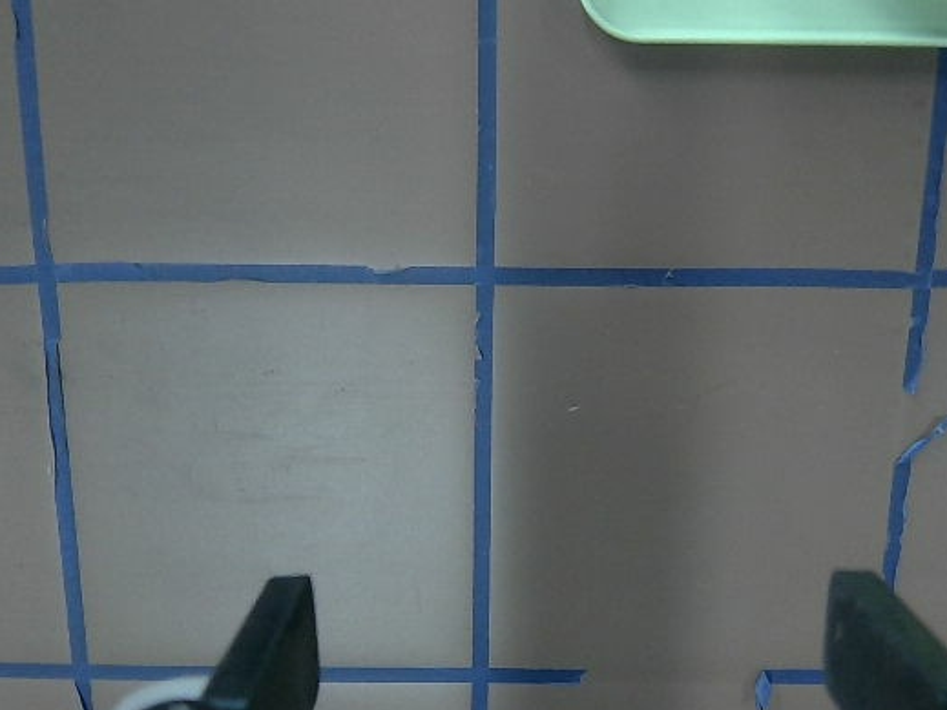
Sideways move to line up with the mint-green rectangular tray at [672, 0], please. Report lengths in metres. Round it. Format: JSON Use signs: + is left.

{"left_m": -0.06}

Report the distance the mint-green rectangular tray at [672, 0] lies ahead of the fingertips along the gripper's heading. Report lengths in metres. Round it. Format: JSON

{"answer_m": 0.31}

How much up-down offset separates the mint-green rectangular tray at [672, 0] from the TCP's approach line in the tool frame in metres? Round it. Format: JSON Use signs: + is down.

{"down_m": -0.17}

